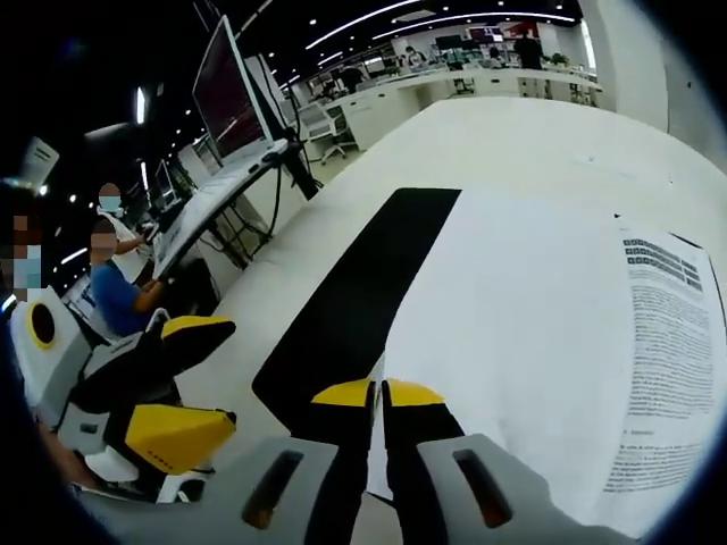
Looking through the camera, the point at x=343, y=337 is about 202mm away.
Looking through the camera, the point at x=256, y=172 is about 270mm away.
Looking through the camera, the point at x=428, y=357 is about 160mm away.
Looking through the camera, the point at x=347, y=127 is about 2582mm away.
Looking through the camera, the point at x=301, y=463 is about 47mm away.
